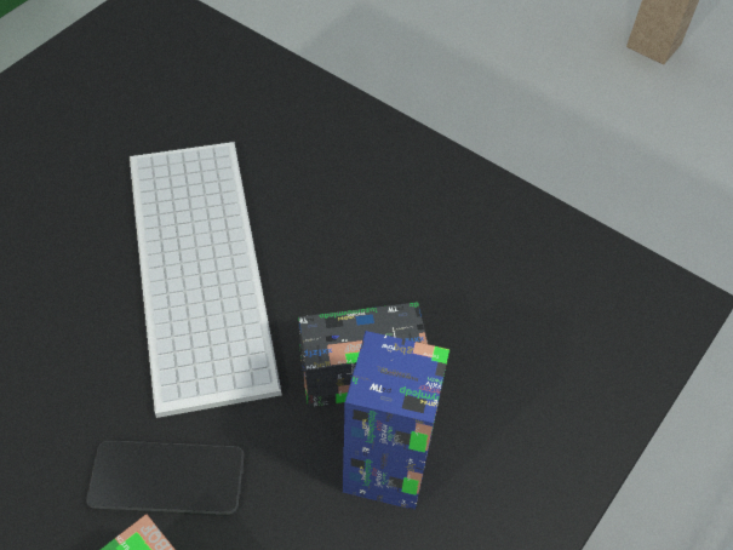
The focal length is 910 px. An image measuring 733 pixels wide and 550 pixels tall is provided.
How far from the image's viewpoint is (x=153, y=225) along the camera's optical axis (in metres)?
1.059

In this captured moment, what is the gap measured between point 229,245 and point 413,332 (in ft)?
0.864

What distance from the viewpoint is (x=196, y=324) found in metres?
0.984

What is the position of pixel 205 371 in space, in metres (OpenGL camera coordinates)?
(-0.168, -0.101, -0.951)

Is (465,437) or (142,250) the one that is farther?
(142,250)

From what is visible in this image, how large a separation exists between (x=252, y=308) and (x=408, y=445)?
29.6 cm

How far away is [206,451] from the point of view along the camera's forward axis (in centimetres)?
90.9

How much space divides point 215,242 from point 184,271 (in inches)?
2.02

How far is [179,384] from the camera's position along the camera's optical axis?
0.941 metres

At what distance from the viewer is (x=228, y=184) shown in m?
1.098

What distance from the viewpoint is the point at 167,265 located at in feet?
3.378

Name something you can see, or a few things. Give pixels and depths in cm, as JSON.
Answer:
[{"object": "keyboard", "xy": [200, 281], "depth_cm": 101.9}, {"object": "box", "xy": [390, 418], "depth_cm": 74.3}]

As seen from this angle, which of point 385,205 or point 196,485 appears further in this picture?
point 385,205

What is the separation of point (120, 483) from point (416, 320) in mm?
332

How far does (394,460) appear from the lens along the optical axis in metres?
0.808

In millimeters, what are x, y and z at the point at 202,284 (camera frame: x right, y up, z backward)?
(-182, -10, -1014)

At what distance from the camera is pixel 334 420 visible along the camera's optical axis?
94.2 centimetres
